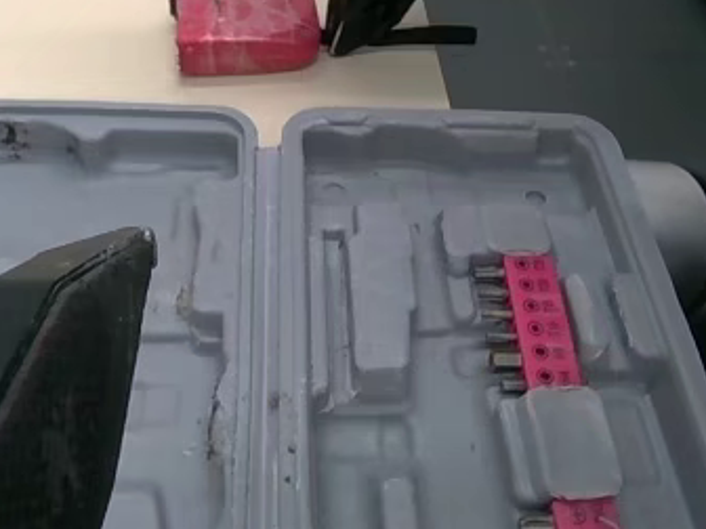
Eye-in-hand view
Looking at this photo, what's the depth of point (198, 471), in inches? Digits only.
9
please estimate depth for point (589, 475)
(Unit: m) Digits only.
0.21
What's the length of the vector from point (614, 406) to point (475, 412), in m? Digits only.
0.04
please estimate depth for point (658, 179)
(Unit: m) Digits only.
0.37
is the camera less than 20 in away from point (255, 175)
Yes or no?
yes
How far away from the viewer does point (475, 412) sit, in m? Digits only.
0.24
